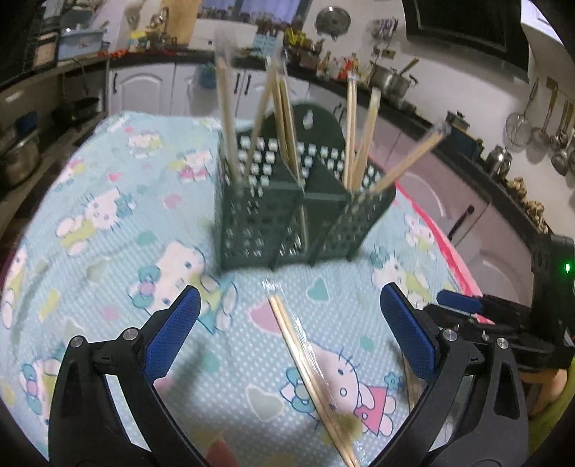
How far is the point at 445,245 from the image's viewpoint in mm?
390

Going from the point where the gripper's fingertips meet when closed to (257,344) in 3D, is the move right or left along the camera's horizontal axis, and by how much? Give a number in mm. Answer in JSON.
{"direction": "left", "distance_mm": 25}

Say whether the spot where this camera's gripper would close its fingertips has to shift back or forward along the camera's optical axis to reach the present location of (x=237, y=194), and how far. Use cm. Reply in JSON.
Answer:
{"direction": "forward", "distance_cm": 2.7}

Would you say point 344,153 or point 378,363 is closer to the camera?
point 378,363

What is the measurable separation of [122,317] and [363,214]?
25.8cm

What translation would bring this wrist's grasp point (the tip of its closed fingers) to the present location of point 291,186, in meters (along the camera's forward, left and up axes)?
(0.038, -0.003, 0.068)

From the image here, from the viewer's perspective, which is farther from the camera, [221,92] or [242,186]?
[242,186]

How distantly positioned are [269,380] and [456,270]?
405 millimetres

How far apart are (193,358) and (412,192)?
699 mm

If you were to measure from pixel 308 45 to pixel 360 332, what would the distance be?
191.0 cm

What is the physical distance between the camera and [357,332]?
20.4 cm

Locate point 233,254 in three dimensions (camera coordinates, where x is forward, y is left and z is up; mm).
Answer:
(205, 51, -24)

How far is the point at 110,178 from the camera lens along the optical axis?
264 millimetres

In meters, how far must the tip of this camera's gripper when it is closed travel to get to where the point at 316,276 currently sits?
0.120

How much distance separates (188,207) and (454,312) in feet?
1.048

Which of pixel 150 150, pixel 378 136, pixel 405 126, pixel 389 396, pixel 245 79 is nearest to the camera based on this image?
pixel 389 396

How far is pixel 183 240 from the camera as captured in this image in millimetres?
229

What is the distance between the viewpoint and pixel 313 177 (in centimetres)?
24.1

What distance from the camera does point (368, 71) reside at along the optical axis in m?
1.325

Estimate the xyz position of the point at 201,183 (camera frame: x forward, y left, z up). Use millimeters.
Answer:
(314, 130, 70)

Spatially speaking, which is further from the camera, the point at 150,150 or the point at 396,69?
the point at 396,69

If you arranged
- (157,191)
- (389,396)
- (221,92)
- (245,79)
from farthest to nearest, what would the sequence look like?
(245,79) → (157,191) → (389,396) → (221,92)

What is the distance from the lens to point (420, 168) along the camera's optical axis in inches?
22.67

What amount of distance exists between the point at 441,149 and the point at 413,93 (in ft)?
3.062

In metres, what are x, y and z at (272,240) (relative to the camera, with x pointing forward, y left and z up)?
(0.208, 0.013, -0.011)

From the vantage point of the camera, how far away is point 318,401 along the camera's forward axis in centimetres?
14.3

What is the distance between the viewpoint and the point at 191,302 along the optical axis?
0.325 feet
